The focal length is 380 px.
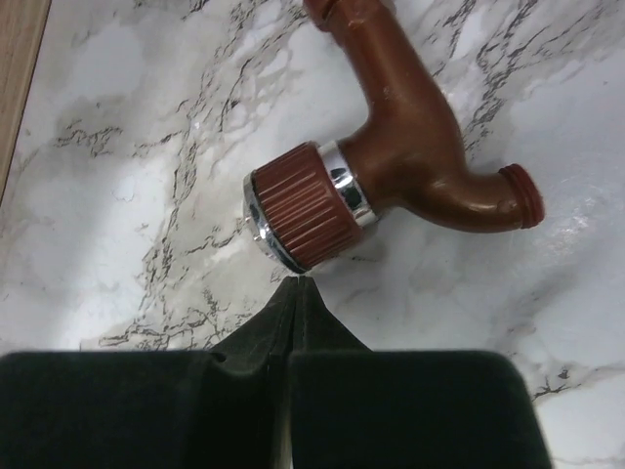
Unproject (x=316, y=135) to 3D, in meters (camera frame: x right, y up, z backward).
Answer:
(0.001, 0.038, -0.145)

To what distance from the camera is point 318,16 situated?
121 mm

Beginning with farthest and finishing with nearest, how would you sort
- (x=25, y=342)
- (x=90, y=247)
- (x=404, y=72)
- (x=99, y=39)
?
(x=25, y=342), (x=90, y=247), (x=99, y=39), (x=404, y=72)

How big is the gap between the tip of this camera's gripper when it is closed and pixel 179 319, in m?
0.07

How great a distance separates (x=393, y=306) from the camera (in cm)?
14.8

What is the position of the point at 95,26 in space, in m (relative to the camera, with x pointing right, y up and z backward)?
(-0.096, 0.092, -0.166)

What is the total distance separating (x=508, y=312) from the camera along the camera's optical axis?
13.5cm

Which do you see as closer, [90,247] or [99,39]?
[99,39]

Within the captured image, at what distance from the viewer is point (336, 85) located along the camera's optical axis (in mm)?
139

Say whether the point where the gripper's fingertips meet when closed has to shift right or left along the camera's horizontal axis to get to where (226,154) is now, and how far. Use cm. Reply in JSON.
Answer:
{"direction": "left", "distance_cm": 3.1}

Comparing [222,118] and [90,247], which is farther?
[90,247]

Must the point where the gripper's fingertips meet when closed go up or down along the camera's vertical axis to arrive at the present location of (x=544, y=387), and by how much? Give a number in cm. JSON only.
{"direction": "down", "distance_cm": 3.4}

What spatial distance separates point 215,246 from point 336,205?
0.250ft

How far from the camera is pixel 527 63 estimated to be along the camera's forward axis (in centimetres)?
12.0

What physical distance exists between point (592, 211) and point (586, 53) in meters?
0.05

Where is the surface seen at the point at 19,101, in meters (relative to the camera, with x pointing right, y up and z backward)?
(-0.142, 0.065, -0.182)

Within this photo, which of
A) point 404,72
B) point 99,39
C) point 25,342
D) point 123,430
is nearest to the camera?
point 123,430

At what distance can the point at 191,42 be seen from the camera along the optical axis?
154 mm

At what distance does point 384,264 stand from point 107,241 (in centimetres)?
13.4

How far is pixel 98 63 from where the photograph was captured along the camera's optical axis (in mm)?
169

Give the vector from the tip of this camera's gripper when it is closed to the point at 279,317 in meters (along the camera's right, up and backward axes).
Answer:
(-0.003, -0.002, 0.048)

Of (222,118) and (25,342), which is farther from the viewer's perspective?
(25,342)

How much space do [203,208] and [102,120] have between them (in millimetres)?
65

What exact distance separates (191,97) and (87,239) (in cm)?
9.2

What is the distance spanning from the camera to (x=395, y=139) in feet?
0.36

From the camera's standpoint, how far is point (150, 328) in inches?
7.39

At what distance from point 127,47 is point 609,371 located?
8.81 inches
